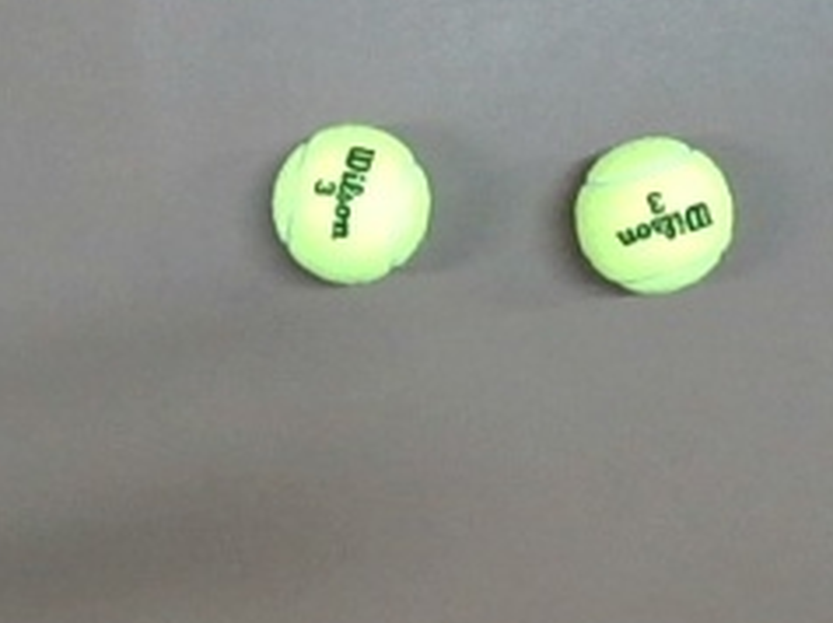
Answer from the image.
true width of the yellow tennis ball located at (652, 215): 6.7cm
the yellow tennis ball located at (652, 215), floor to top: 6.0cm
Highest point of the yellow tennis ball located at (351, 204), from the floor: 6.0cm
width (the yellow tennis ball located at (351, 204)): 6.6cm
